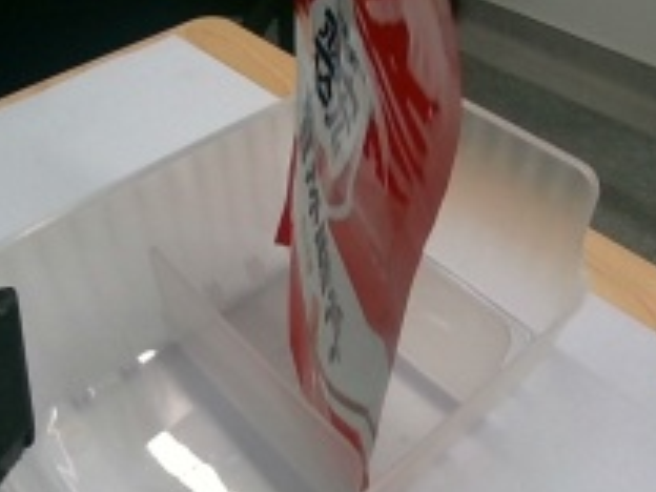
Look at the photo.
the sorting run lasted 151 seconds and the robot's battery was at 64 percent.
[request] camera to the point at (x=247, y=351) distance pls
Report lengths in cm. Leave out the unit.
[reply] 24.9
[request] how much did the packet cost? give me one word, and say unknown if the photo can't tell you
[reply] unknown
[request] How far off is the spot at (x=458, y=417) from whoever took this picture in cm? Leave out the unit.
[reply] 24.8
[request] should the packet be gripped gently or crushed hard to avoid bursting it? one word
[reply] gently
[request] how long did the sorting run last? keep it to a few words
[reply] 151 seconds
[request] Could you work out the distance between the point at (x=247, y=351) and the spot at (x=458, y=417) in cm? Leave out the unit.
[reply] 8.1
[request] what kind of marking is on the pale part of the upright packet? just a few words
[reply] dark printed characters
